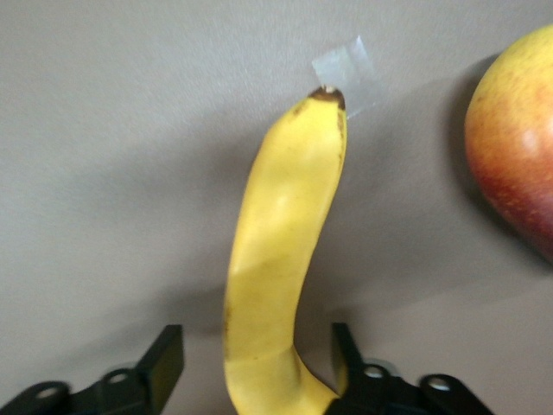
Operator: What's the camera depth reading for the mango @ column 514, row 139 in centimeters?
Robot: 12.2
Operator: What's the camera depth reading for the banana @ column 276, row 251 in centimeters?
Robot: 13.1
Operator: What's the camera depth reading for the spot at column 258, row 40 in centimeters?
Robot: 14.1
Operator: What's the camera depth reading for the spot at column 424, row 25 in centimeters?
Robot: 14.2
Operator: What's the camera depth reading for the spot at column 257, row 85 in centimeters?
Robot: 14.6
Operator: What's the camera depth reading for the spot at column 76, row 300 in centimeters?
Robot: 16.7
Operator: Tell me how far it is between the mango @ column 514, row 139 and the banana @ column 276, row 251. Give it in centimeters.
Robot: 9.7
